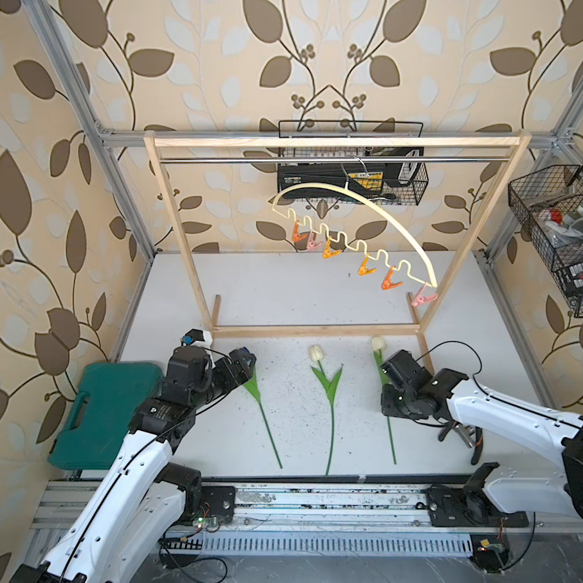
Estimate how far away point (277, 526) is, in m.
0.732
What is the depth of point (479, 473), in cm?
68.2
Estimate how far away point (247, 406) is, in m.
0.901
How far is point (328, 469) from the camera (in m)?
0.806
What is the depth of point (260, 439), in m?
0.850
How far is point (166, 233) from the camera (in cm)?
121.4
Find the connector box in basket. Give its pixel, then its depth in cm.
(582, 273), 71.1 cm
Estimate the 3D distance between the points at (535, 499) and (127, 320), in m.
1.088
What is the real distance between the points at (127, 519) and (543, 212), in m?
1.041
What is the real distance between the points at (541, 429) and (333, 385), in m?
0.509
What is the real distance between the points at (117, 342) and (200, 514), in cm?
56.8
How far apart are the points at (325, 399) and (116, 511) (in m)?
0.543
